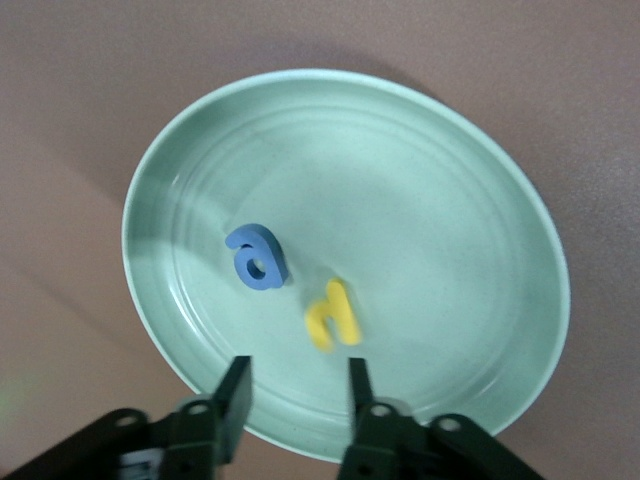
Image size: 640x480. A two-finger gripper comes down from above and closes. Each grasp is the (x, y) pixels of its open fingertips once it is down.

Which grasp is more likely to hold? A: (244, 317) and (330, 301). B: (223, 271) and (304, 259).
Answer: B

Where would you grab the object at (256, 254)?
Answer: [[237, 192], [275, 311]]

